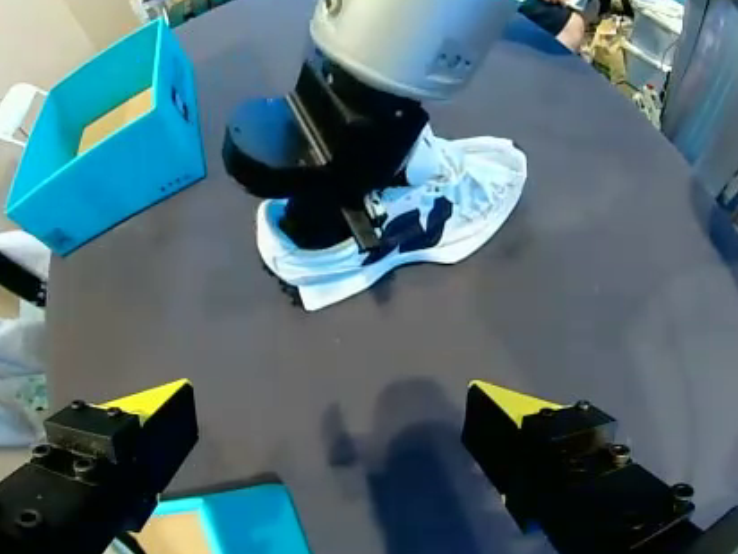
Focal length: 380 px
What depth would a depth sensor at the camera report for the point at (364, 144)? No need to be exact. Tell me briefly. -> The point at (364, 144) sits 205 mm from the camera.
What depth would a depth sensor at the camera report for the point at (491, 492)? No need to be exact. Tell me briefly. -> The point at (491, 492) sits 289 mm from the camera.
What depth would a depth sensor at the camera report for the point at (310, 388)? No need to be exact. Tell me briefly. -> The point at (310, 388) sits 352 mm from the camera.
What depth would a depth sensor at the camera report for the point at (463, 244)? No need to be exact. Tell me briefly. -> The point at (463, 244) sits 372 mm from the camera.
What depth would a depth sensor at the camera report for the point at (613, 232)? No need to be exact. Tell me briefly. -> The point at (613, 232) sits 369 mm from the camera.
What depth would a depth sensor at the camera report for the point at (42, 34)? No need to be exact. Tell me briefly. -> The point at (42, 34) sits 1372 mm from the camera.
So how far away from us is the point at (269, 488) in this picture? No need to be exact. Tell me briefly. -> The scene depth at the point at (269, 488) is 298 mm.
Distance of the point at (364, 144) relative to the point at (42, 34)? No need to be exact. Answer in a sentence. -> The direct distance between the point at (42, 34) and the point at (364, 144) works out to 2827 mm.
